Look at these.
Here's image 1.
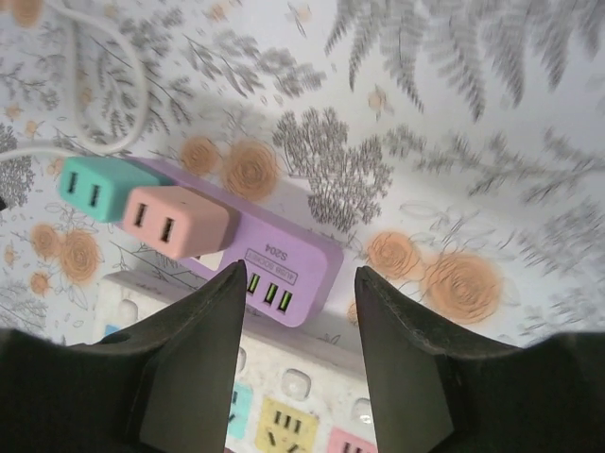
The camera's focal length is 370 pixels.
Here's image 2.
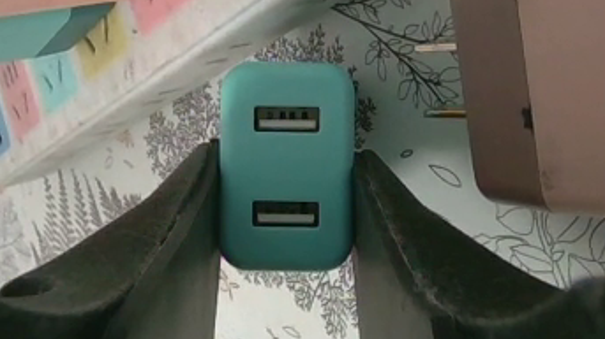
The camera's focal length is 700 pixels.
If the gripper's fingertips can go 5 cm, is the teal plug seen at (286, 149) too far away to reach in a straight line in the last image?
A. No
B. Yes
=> A
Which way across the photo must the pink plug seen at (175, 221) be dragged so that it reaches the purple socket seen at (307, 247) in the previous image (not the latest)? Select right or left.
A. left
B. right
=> B
